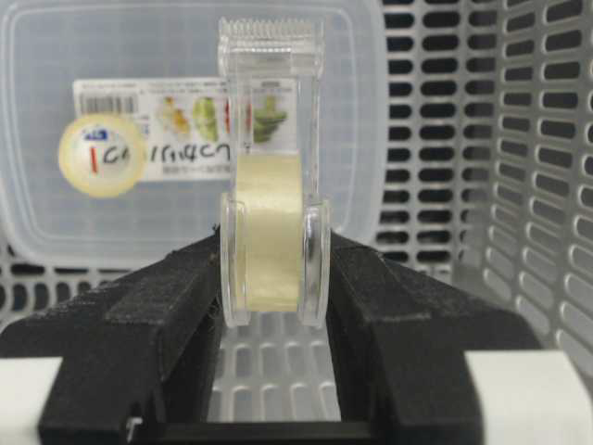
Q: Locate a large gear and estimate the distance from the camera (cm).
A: large gear not visible
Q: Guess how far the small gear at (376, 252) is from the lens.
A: not in this picture
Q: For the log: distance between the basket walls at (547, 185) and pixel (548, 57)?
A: around 7cm
